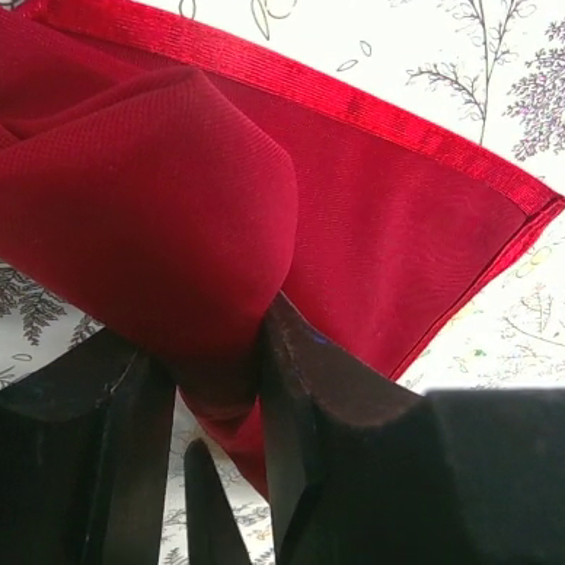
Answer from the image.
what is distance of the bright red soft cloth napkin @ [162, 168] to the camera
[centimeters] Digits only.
9.6
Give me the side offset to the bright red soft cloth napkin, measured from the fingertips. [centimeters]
left 0.8
